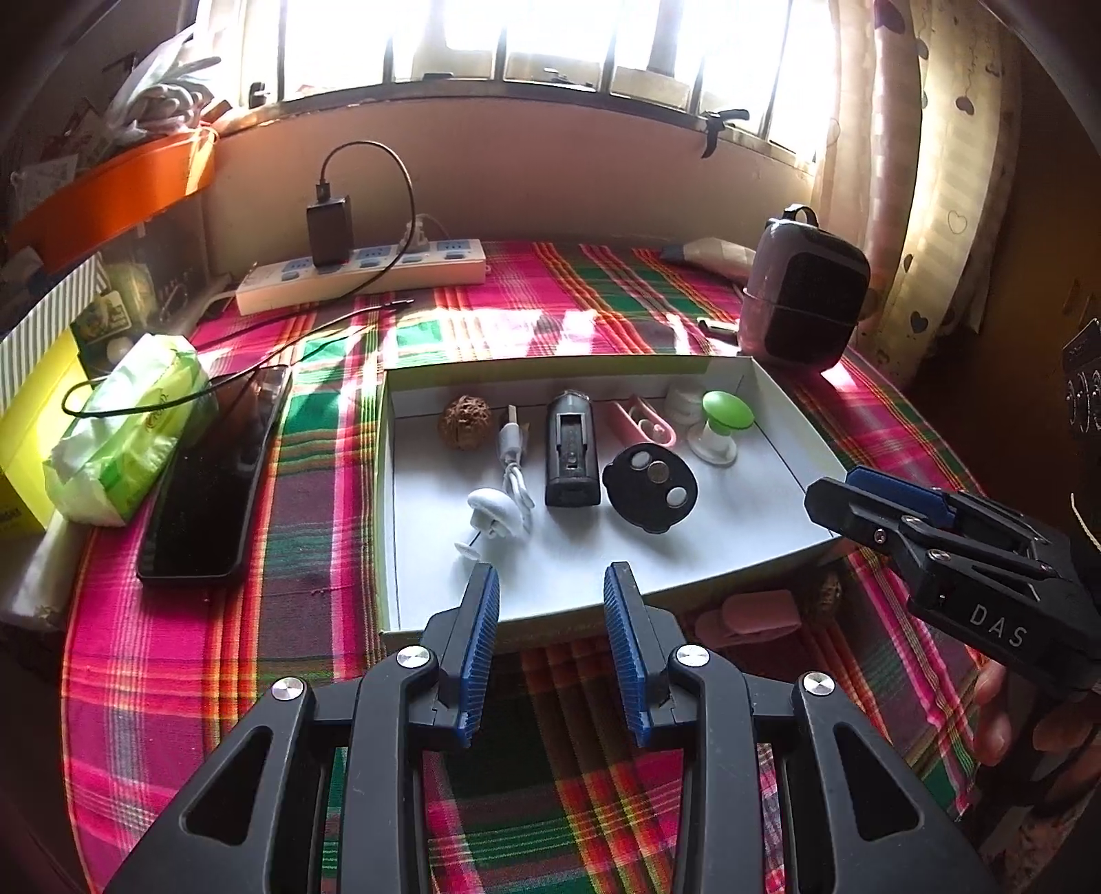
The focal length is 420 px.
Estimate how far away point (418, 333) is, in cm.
30.4
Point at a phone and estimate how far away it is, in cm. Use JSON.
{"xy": [197, 532], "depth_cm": 15.8}
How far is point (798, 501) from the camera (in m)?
0.23
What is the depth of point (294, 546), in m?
0.17
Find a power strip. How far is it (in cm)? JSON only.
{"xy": [449, 262], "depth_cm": 35.7}
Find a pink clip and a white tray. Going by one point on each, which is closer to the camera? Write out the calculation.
Pink clip: pixel (636, 423), depth ≈ 24.6 cm
White tray: pixel (747, 529), depth ≈ 21.1 cm
Comparison: 21.1 < 24.6
Closer: white tray
